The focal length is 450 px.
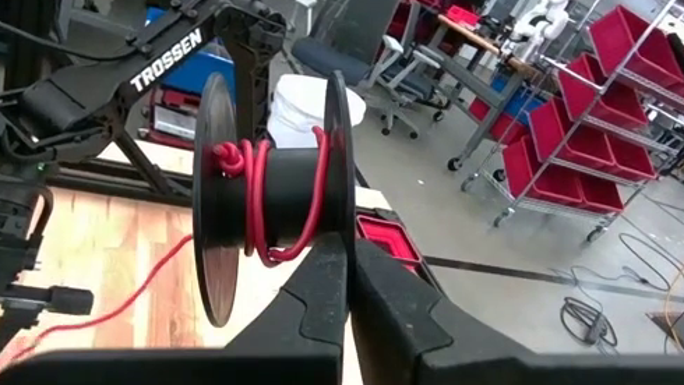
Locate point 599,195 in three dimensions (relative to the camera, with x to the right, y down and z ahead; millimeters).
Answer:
(1975, 23, 3636)

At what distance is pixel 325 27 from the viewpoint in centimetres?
316.6

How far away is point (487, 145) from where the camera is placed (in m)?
4.09

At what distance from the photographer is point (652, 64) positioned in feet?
9.61

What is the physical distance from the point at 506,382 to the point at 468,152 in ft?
12.54

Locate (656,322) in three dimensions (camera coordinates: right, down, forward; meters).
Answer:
(2.065, 0.857, 3.162)

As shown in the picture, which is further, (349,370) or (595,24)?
(595,24)

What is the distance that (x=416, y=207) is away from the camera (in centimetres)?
302.7

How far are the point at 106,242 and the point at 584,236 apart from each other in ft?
13.24

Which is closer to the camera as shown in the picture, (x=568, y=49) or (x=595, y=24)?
(x=595, y=24)

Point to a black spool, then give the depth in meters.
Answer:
(268, 195), 0.132 meters

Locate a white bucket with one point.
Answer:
[306, 106]

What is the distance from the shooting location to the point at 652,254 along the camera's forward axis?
4.24 metres

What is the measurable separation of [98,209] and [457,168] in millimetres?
3420

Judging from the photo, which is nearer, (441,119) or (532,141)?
(532,141)

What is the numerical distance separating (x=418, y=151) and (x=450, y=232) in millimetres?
1091

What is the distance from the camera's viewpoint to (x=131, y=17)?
259.0 cm

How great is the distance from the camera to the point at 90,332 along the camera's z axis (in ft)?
1.68

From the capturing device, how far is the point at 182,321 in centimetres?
58.3
